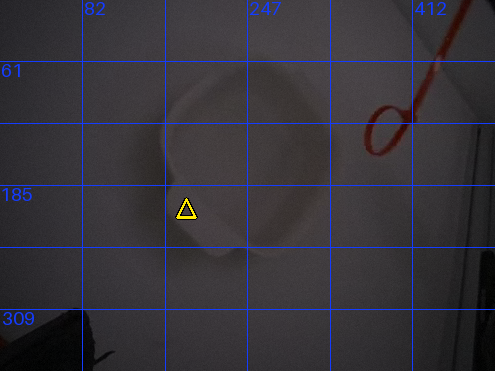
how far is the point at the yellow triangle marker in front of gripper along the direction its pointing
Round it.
Estimated 17 cm.
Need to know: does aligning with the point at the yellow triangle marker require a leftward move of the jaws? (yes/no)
yes
